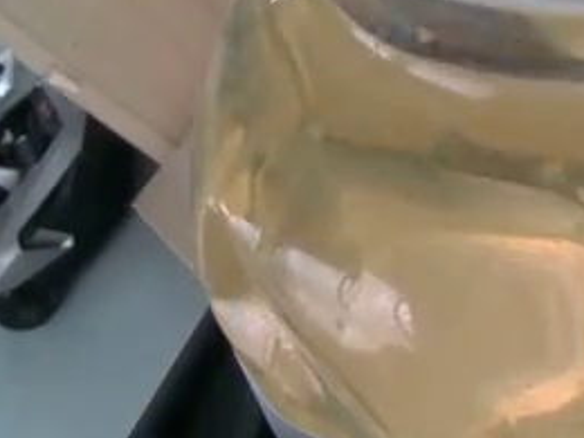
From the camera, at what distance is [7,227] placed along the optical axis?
180.5 cm

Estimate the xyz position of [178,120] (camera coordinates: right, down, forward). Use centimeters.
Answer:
(-9.9, -8.9, 70.8)

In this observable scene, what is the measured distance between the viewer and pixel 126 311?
1.77 metres

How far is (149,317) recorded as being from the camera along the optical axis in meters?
1.71

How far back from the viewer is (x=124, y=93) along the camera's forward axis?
0.68 meters

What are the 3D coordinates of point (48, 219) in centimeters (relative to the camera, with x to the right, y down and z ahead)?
(-54.3, 0.4, 180.7)

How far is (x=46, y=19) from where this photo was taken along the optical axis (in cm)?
62.0

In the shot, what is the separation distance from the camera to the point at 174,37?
671 mm

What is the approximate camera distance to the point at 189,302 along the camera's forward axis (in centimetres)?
166.1

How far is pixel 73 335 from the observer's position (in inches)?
72.30

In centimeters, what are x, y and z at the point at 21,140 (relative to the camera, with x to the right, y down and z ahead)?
(-67.0, -19.5, 202.9)

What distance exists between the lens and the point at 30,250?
71.21 inches
